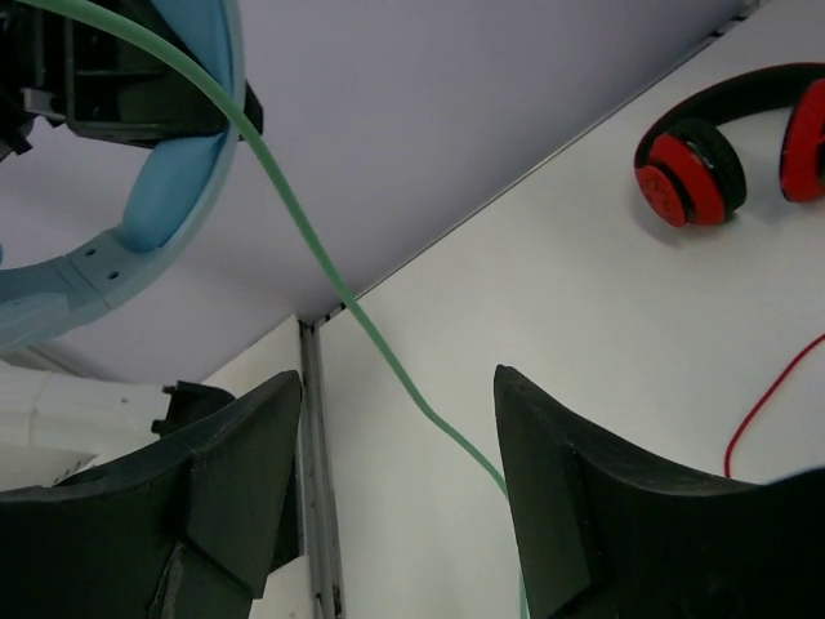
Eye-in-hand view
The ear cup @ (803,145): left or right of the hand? right
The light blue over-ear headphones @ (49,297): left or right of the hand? left
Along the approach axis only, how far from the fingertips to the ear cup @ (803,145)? around 22.5 centimeters
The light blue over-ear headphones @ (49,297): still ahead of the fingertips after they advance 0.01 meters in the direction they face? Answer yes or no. yes
